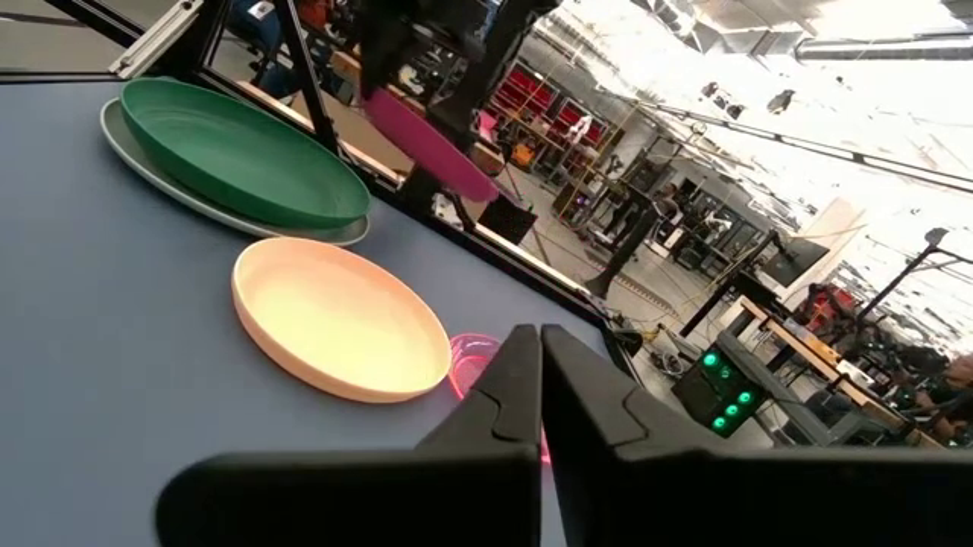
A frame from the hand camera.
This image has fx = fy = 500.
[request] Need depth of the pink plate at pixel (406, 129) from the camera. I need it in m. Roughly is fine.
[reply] It's 0.48 metres away.
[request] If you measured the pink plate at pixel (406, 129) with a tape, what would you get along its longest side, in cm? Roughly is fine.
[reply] Probably 15 centimetres.
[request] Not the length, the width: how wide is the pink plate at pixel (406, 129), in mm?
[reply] Close to 38 millimetres.
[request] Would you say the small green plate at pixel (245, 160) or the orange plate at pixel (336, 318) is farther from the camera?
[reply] The small green plate is the farther one.
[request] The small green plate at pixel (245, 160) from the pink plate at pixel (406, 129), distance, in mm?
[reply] About 188 millimetres apart.
